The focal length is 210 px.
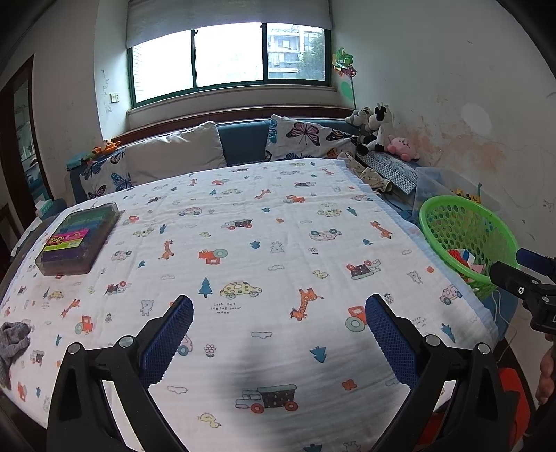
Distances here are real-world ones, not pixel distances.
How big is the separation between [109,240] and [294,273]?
1.284 feet

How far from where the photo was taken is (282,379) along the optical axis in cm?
17.1

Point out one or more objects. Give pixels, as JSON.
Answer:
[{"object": "crumpled grey rag", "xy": [12, 342]}, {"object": "bright label", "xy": [78, 240]}]

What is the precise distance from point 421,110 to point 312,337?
4.583 feet

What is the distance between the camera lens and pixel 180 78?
149.5 cm

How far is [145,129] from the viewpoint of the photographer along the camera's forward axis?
4.227ft

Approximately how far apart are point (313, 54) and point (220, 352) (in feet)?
8.157

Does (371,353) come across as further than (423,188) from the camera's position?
No

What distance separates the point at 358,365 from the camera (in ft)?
0.578

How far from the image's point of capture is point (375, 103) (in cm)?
127.4

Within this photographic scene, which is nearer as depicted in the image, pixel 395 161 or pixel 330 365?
pixel 330 365

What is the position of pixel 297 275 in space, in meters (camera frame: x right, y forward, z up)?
(0.027, 0.278, -0.051)

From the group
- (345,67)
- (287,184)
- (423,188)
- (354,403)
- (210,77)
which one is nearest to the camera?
(354,403)

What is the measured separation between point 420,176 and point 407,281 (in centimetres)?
79.1

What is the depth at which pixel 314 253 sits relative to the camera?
31.2 cm

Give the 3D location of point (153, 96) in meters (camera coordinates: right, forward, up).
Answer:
(-1.230, 1.512, 1.383)

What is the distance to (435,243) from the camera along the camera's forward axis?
0.291 m

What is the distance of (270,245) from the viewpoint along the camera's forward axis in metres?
0.328
